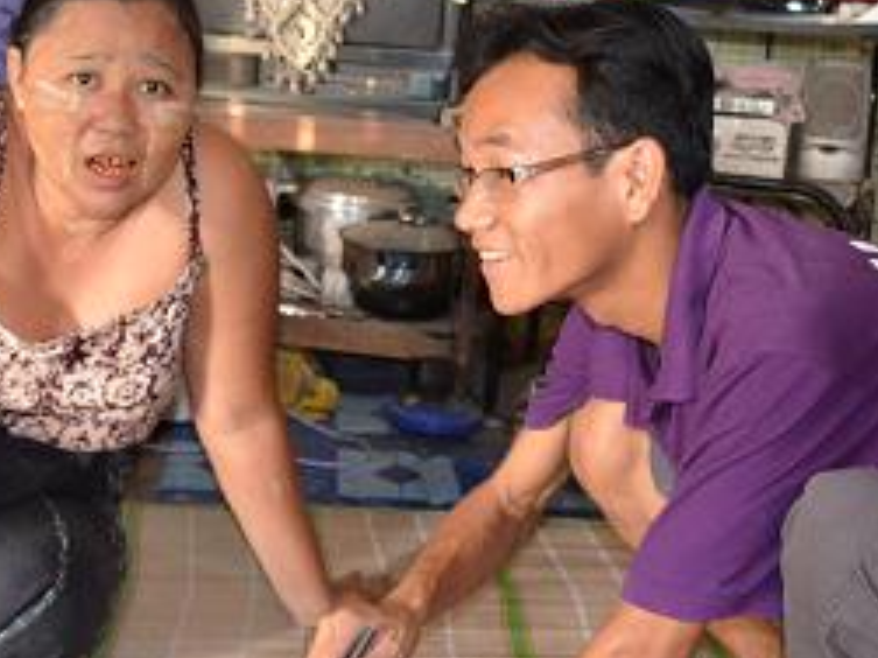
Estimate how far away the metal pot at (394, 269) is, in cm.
393.6
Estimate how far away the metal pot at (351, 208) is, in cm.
416.8
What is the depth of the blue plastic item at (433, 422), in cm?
380.9
